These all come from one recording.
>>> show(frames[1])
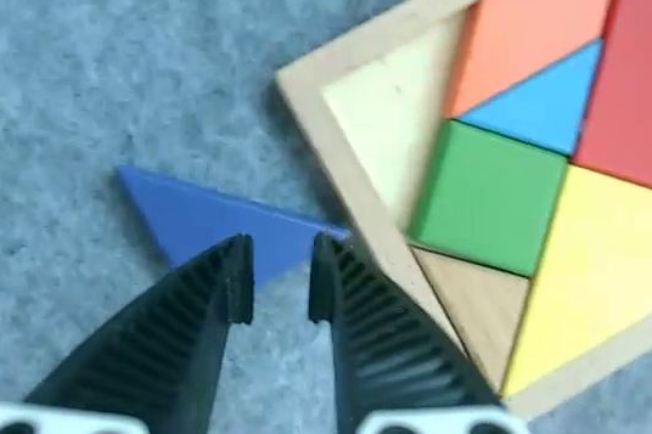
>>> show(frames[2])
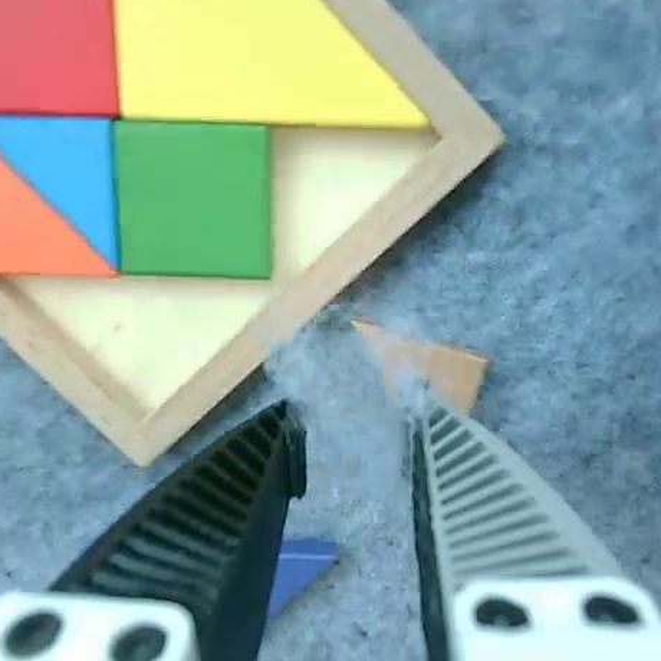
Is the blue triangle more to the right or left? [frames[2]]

Left

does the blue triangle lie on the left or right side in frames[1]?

Right

